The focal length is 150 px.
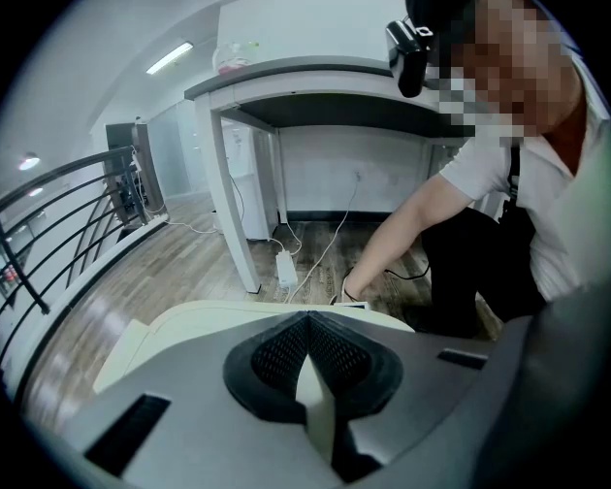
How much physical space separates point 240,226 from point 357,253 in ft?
2.164

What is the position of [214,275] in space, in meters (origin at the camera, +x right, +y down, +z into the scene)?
(-0.495, 0.169, 0.723)

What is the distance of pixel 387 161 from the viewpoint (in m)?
0.907

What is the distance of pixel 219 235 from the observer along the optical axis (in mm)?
1105

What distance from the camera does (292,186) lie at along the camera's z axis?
3.570ft

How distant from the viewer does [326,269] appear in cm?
74.8

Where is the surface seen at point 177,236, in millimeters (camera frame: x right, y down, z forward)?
(-1203, -72, 1130)

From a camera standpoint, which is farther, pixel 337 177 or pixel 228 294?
pixel 337 177

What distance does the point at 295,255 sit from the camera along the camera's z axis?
84.9 centimetres

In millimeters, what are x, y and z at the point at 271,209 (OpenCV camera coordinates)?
(-242, -249, 998)

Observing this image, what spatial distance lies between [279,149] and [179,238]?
1151 mm

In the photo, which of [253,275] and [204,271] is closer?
[253,275]

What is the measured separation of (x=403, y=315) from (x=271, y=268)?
2.157 feet

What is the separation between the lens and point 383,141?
828 millimetres

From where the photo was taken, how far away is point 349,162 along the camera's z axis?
948 millimetres

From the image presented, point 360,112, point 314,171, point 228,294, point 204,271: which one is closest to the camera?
point 360,112

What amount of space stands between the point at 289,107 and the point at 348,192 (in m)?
0.775

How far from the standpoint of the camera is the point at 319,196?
111.2 cm

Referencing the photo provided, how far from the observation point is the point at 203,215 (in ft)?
5.035

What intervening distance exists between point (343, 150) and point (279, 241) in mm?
777

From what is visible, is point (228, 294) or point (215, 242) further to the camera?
point (215, 242)

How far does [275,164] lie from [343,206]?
60.9 cm

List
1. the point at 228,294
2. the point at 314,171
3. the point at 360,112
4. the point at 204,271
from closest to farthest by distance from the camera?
the point at 360,112 → the point at 228,294 → the point at 204,271 → the point at 314,171
